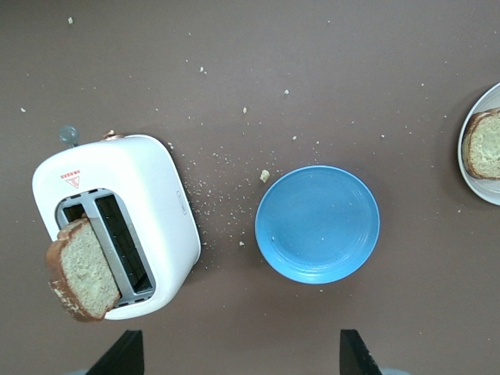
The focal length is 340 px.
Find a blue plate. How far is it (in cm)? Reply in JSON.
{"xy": [317, 219], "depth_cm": 54.6}
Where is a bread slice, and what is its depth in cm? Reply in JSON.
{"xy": [84, 284], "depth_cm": 35.9}
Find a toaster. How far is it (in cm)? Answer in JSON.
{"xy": [120, 181], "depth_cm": 37.8}
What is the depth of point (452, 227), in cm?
55.2
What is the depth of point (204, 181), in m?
0.539
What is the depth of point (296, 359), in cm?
62.4
